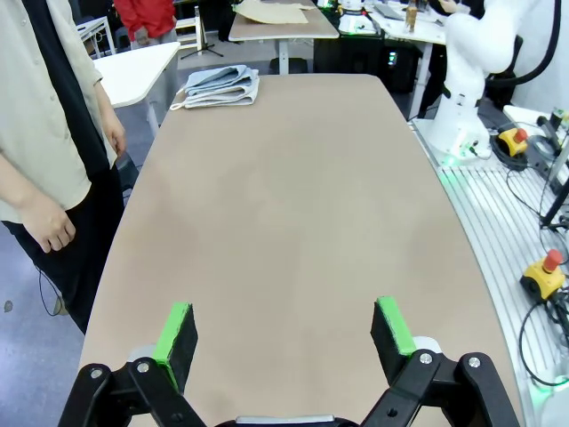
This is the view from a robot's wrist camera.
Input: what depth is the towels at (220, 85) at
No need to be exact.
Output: 80 cm
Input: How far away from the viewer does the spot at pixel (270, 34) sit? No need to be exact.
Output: 155 cm
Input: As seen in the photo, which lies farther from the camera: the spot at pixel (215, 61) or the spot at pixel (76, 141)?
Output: the spot at pixel (215, 61)
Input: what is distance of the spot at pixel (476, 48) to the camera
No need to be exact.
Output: 60 cm
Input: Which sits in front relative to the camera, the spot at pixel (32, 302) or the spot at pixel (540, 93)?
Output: the spot at pixel (32, 302)
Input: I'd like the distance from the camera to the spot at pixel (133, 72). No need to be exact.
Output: 105 cm
